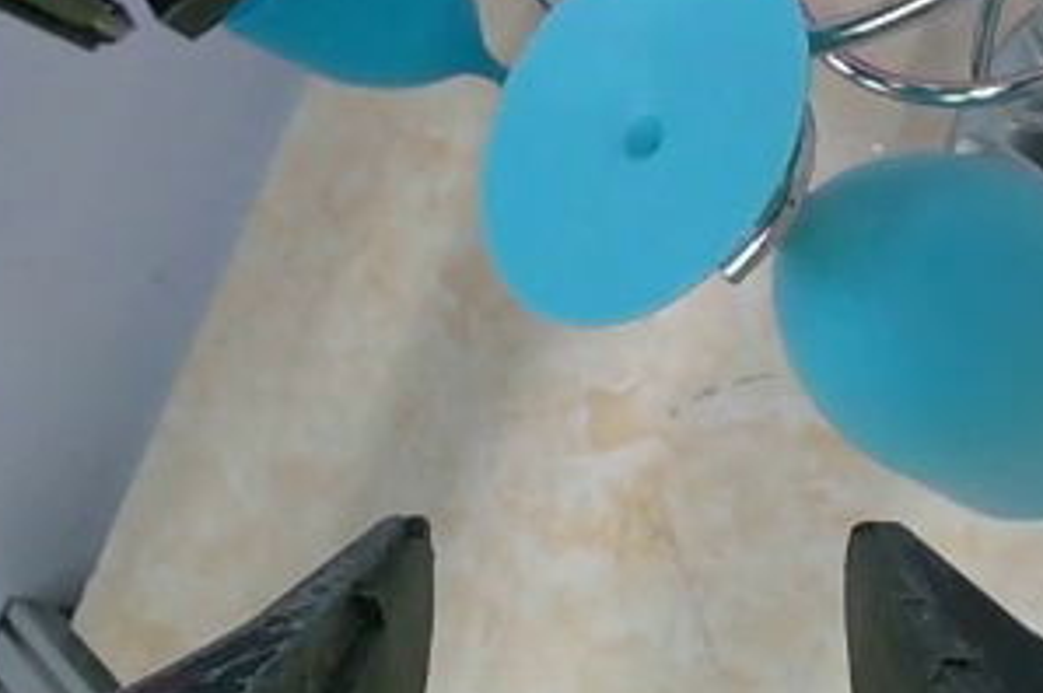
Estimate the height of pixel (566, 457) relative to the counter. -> Its height is 0.0 cm.
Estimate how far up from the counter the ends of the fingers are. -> The tips are 28.9 cm up.
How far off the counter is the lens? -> The camera is at 40.2 cm.
